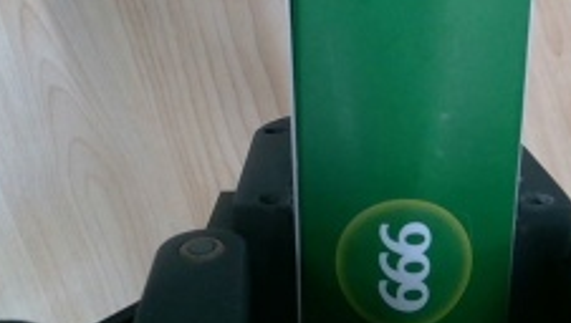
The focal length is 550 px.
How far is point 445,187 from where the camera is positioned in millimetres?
67

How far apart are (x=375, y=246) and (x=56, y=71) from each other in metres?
0.276

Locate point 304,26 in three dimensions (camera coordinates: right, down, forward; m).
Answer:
(0.002, -0.016, 0.062)

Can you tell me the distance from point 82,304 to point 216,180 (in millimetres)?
104

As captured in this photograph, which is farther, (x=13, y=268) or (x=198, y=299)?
(x=13, y=268)

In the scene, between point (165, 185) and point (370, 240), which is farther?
point (165, 185)

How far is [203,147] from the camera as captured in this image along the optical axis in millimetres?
314

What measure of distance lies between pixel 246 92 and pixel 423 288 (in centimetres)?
24.8

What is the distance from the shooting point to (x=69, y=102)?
1.007ft

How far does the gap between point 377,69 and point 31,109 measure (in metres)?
0.285

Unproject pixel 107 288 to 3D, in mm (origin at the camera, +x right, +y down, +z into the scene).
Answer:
(-100, 72, 327)

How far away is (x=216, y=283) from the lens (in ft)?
0.224

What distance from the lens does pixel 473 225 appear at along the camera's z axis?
0.223 ft

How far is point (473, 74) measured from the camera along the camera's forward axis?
62 millimetres

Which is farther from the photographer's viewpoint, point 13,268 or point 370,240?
point 13,268

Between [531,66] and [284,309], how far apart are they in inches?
11.28

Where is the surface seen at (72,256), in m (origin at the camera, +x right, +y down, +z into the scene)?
(-0.118, 0.053, 0.322)

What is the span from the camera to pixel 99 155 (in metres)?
0.313

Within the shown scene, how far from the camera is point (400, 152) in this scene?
66mm

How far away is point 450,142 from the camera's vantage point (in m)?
0.065
